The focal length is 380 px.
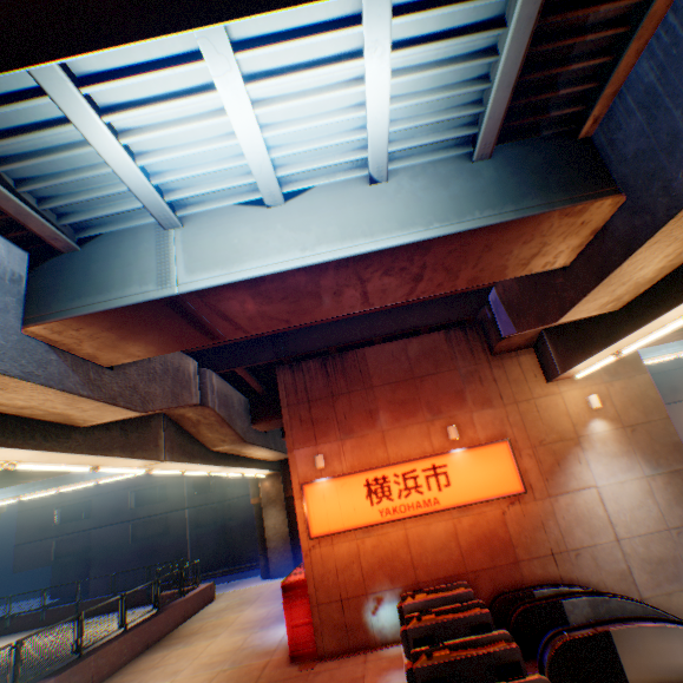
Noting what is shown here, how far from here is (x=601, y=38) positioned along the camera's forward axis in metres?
5.05

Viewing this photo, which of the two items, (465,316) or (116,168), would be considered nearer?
(116,168)

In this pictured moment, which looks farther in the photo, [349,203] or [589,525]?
[589,525]

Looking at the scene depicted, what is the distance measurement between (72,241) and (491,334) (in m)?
11.4

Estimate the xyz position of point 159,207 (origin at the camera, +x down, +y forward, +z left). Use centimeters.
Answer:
(-207, 597, 280)

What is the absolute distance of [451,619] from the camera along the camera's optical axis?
8424 millimetres

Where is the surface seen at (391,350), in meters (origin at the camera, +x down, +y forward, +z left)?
(0.36, 13.37, -1.78)

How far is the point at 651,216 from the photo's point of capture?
5399mm

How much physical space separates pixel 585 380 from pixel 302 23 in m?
12.7

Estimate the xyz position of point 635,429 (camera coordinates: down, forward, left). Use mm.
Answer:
(2819, 11660, -9325)

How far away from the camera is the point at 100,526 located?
3595 cm

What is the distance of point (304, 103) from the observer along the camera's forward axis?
5.13 m

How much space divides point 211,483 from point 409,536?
107 ft

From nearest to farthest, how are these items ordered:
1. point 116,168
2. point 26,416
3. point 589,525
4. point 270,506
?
point 116,168, point 26,416, point 589,525, point 270,506

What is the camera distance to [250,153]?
5.39 m

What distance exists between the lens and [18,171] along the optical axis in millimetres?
5422

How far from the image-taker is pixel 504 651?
21.6ft

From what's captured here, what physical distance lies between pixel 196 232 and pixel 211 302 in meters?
1.17

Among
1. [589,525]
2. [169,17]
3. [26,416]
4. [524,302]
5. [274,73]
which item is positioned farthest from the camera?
[589,525]

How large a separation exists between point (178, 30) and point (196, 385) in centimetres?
1026

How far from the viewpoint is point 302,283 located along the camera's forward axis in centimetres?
646

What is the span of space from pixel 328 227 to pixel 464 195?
2258 mm

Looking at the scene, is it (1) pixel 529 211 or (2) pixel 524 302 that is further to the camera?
(2) pixel 524 302
